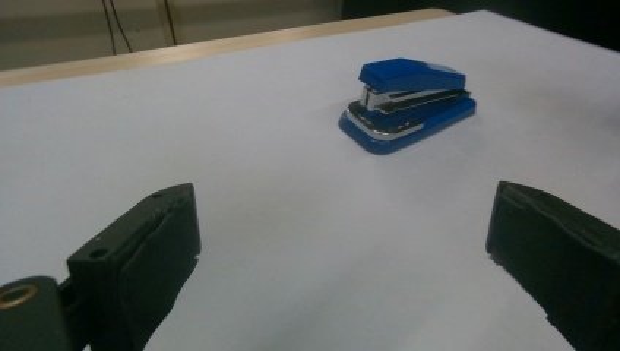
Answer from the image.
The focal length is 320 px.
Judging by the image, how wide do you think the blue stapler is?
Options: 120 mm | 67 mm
67 mm
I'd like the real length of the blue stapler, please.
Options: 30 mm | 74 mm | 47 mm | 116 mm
116 mm
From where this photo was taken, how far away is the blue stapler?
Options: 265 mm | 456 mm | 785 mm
265 mm
